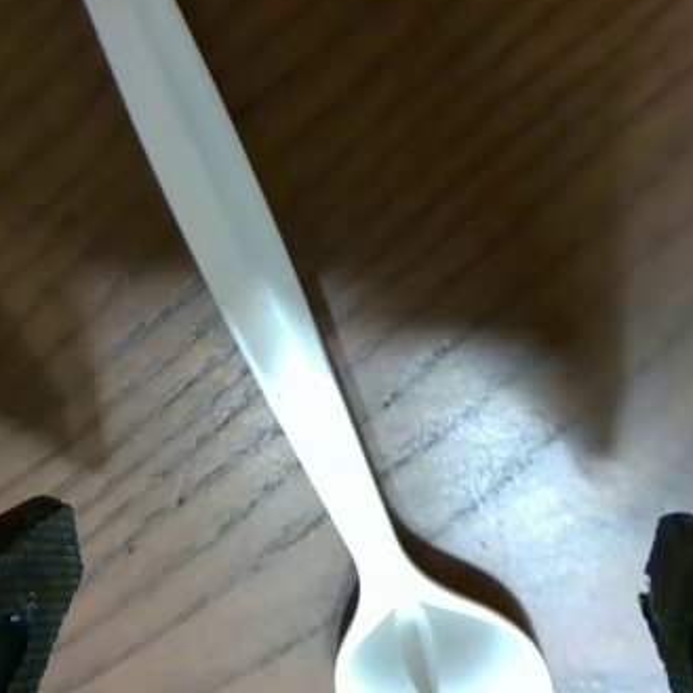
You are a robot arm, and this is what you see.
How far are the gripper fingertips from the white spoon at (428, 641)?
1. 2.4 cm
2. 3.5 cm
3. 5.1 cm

2. 3.5 cm

